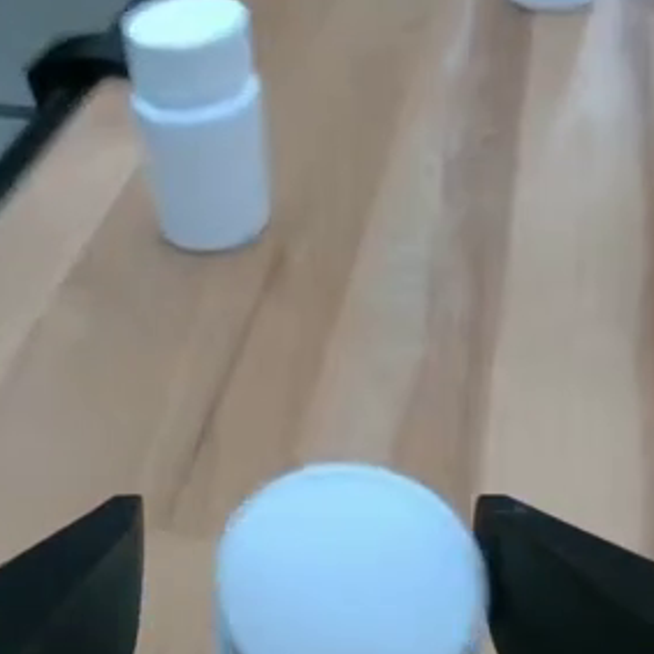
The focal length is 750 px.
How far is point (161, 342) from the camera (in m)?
0.23
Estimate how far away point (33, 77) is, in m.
0.35
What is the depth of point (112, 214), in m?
0.27
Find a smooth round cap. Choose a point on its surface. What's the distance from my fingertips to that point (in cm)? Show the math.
Where the fingertips would meet: at (305, 522), depth ≈ 10.9 cm
Smooth round cap: at (186, 31), depth ≈ 20.8 cm
Ahead = object depth - fingertip depth = 20.8 - 10.9 = 9.9 cm
Right of the fingertips ≈ -2.3 cm
Down from the fingertips ≈ -12.0 cm
Total distance = √(ahead² + right² + down²) = √(9.9² + (-2.3)² + (-12.0)²) = 15.7 cm
